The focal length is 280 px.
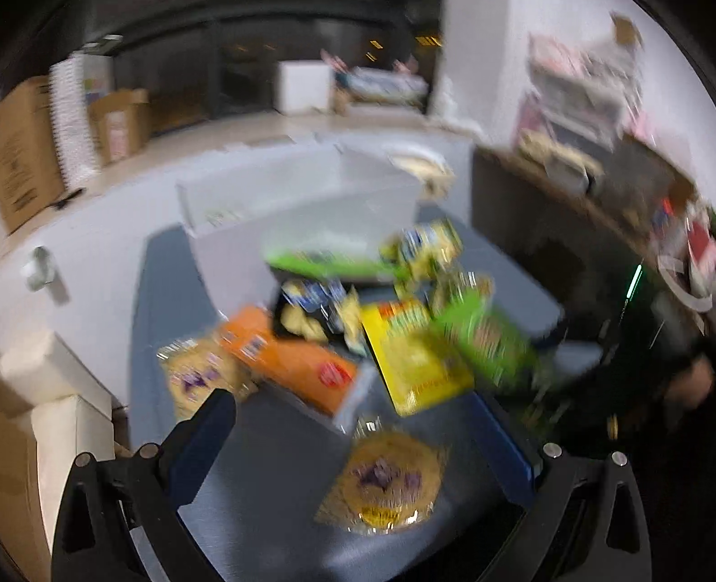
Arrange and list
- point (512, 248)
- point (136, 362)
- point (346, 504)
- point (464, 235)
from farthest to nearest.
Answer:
point (512, 248) → point (464, 235) → point (136, 362) → point (346, 504)

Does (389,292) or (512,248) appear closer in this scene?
(389,292)

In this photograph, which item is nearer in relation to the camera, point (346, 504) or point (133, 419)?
point (346, 504)

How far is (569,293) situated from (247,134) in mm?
1405

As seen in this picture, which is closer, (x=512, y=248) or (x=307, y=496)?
(x=307, y=496)

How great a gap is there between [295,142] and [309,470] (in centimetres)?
52.1

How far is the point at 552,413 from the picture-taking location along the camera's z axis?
13.5 centimetres

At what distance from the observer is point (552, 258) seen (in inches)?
43.40

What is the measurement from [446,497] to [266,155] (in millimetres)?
565

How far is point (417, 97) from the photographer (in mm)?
792

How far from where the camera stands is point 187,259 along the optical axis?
367mm

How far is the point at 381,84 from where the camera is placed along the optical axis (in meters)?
0.711

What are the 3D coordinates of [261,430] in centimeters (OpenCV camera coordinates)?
(-8.1, 11.6, 20.3)

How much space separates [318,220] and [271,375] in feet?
0.521

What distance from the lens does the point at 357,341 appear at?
0.262 meters

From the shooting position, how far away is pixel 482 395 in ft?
0.307

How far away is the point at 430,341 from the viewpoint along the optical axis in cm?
26.9

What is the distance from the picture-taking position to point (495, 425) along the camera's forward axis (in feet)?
0.251

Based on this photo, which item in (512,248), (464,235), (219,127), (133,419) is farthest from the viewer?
(512,248)

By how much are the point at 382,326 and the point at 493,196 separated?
81.3 centimetres

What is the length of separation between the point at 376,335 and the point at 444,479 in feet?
0.496

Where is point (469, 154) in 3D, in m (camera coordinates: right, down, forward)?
(0.318, -0.395, 0.684)

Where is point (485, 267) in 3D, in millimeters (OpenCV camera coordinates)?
(197, -39, 399)
